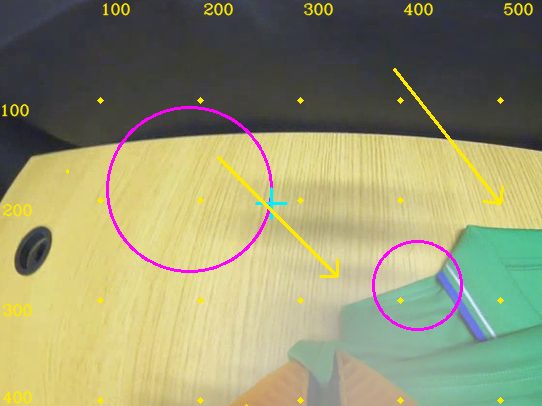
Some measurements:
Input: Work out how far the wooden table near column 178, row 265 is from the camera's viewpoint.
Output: It's 18 cm away.
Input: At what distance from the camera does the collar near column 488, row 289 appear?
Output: Depth: 13 cm.
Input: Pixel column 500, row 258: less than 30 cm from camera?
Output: Yes.
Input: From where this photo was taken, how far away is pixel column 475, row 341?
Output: I'd estimate 12 cm.
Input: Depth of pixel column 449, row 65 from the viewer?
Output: I'd estimate 16 cm.
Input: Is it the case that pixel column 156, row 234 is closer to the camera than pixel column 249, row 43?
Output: No.
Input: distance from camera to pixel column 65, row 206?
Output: Looks like 24 cm.
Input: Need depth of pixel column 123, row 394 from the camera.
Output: Around 14 cm.
